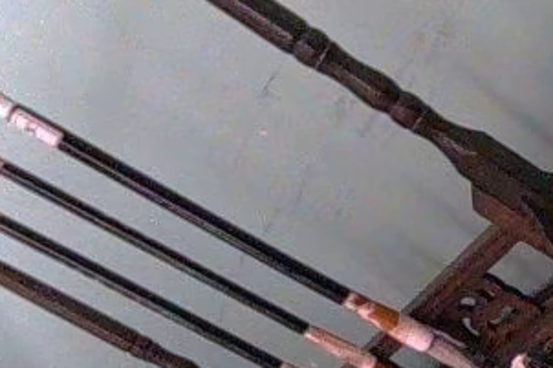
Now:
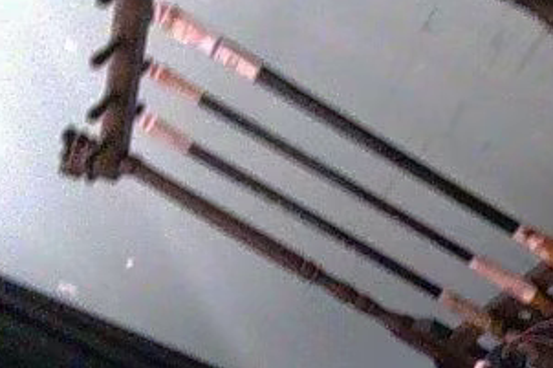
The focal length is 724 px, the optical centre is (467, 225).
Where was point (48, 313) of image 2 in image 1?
out of view
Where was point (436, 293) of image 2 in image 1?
[276, 366]
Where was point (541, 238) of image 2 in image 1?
[372, 307]
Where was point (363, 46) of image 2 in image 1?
[204, 112]
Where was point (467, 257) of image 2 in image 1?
[302, 327]
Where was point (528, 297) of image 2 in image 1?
[367, 367]
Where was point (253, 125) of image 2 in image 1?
[63, 195]
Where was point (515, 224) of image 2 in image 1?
[345, 293]
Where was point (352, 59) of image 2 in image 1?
[193, 125]
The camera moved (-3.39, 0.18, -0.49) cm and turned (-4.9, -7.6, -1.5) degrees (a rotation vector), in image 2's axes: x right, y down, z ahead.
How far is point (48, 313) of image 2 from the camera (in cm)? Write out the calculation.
Match in image 1: out of view, so can't triangulate
Depth by eye: about 95.2 cm
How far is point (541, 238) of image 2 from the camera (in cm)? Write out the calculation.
Match in image 1: (372, 307)
Lens distortion: small
Without the rotation = (372, 307) rotated by (4.9, 7.6, 1.5) degrees = (468, 243)
Disparity in x = 468 - 541 = -73 px
Pixels from centre = 468 - 467 = 1 px
Depth = (focal length * move right - pixels from centre * move ahead) / disparity = (724 * (-3.39) - 1 * (-0.49)) / (-73) = (-2454.36 - (-0.49)) / (-73) = -2453.87 / (-73) = 33.6 cm
